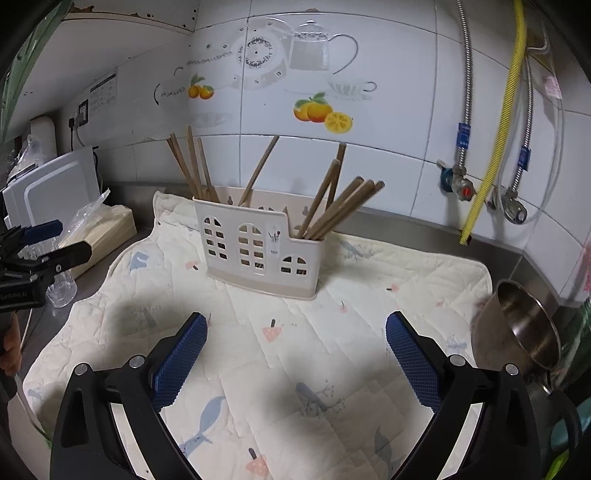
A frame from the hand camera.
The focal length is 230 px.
pixel (353,429) camera range: 179 mm
pixel (465,185) camera range: 256 mm
pixel (260,226) camera range: 287 mm
pixel (409,148) camera range: 316 mm
pixel (475,148) camera range: 271 mm
pixel (411,277) camera range: 380 mm
pixel (283,307) depth value: 331 mm
